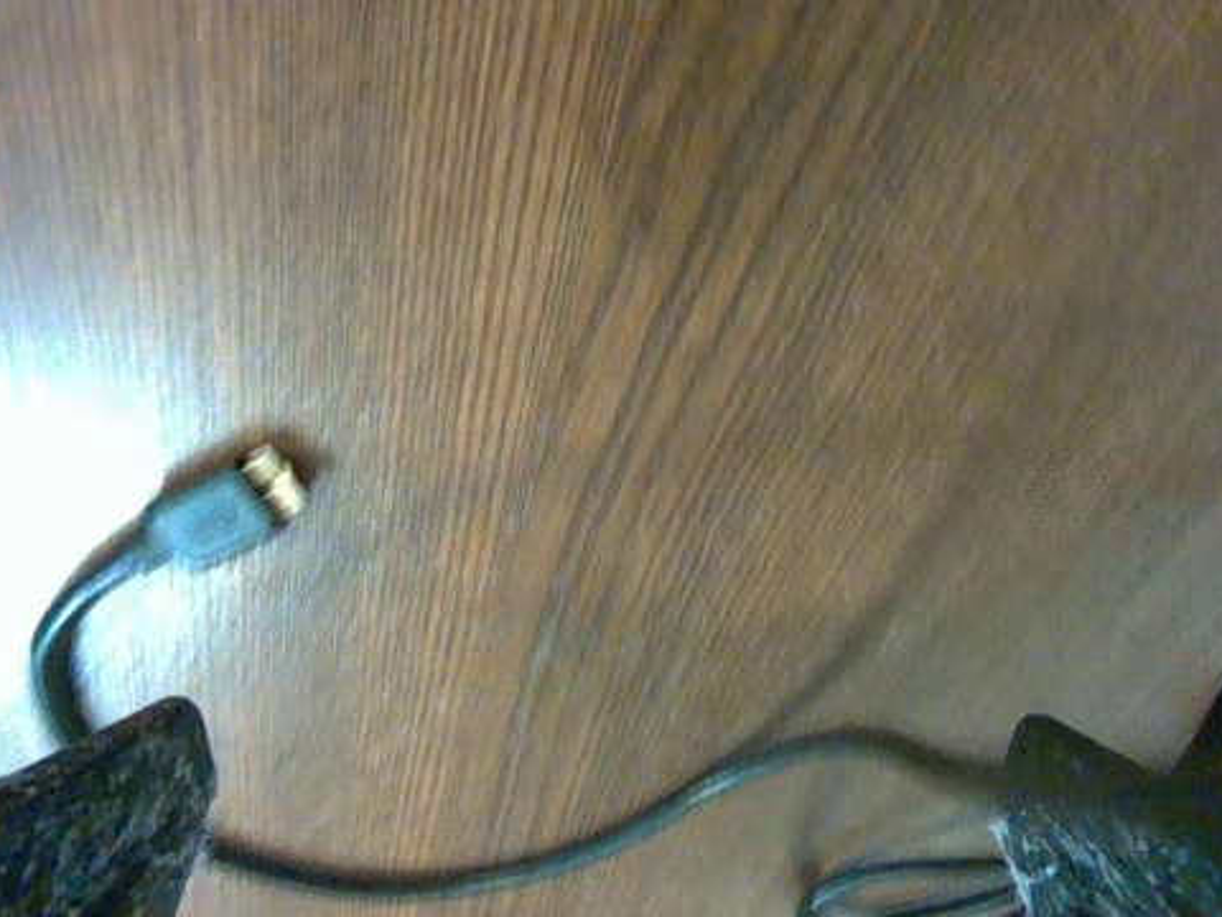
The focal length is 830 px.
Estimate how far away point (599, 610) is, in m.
0.181
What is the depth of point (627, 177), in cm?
12.7
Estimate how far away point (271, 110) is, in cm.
11.6
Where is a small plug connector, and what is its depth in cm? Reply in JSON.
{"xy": [210, 520], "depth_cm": 14.8}
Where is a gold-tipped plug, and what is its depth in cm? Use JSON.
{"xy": [268, 469], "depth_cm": 14.8}
